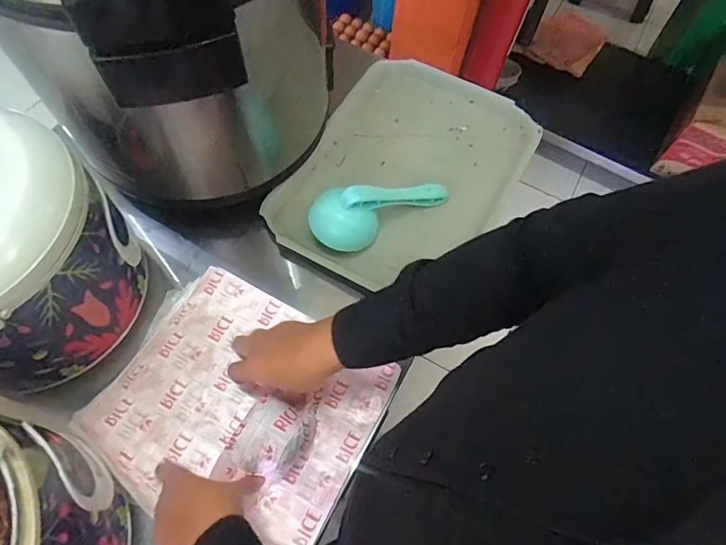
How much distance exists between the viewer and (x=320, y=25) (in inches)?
24.08

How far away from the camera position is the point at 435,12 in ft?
4.367

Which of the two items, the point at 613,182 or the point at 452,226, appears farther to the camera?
the point at 613,182

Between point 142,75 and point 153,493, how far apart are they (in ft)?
1.374

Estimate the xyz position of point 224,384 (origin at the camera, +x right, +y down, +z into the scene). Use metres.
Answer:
(-0.166, 0.134, 0.560)

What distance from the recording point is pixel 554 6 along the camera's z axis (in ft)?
7.789

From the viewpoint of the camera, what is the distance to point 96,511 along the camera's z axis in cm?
41.7

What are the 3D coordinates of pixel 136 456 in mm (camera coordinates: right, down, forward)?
(-251, 203, 518)

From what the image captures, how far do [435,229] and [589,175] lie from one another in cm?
127.4

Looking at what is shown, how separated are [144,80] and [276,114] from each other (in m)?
0.315

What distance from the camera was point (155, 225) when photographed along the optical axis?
65.5 centimetres

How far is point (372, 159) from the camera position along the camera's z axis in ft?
2.365

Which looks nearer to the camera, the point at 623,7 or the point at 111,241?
the point at 111,241

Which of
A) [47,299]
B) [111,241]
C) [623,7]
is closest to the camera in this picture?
[47,299]

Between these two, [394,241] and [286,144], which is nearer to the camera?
[394,241]

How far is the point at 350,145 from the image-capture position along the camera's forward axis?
727 mm

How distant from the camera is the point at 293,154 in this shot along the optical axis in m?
0.759

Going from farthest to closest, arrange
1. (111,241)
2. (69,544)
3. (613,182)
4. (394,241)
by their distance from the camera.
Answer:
(613,182) → (394,241) → (111,241) → (69,544)

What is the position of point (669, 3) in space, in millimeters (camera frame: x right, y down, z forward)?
(1459, -1278, 2225)

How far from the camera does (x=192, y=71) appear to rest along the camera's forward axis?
16.10 inches

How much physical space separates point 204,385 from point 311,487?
6.83 inches

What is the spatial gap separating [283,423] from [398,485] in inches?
5.69

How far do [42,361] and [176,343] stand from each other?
0.457 ft
